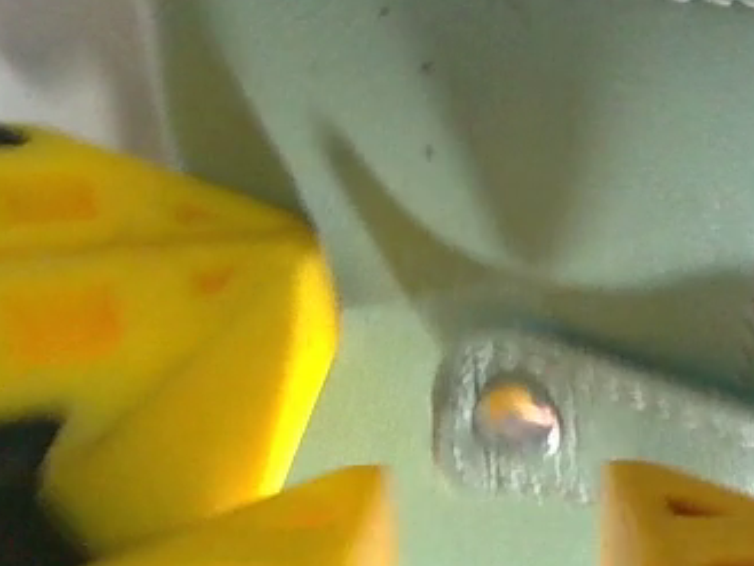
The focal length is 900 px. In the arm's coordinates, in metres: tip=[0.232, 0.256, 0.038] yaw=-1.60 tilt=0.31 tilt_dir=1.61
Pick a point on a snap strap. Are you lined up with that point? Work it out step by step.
Snap strap: pixel (519, 415)
Spot straight below the gripper: (516, 458)
Gap right in the image ≈ 0.001 m
Gap up in the image ≈ 0.007 m
Image right, in the arm's axes = (cos(yaw), sin(yaw)) = (cos(-1.60), sin(-1.60)) = (-0.029, -1.000)
Image up, in the arm's axes = (-sin(yaw), cos(yaw)) = (1.000, -0.029)
Move = gap right * image right + gap up * image up = 0.001 * (-0.029, -1.000) + 0.007 * (1.000, -0.029) = (0.007, -0.001) m
Goal = tip + move = (0.232, 0.256) + (0.007, -0.001) = (0.239, 0.255) m
Length of the move = sqrt(0.007^2 + (-0.001)^2) = 0.007 m
Lined up (within 0.02 m)? 0.007 < 0.02, so yes
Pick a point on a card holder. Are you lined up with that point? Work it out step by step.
Card holder: pixel (537, 138)
Spot straight below the gripper: (516, 458)
Gap right in the image ≈ 0.002 m
Gap up in the image ≈ 0.039 m
Image right, in the arm's axes = (cos(yaw), sin(yaw)) = (cos(-1.60), sin(-1.60)) = (-0.029, -1.000)
Image up, in the arm's axes = (-sin(yaw), cos(yaw)) = (1.000, -0.029)
Move = gap right * image right + gap up * image up = 0.002 * (-0.029, -1.000) + 0.039 * (1.000, -0.029) = (0.039, -0.003) m
Goal = tip + move = (0.232, 0.256) + (0.039, -0.003) = (0.271, 0.253) m
Length of the move = sqrt(0.039^2 + (-0.003)^2) = 0.039 m
Lined up (within 0.02 m)? 0.039 >= 0.02, so no
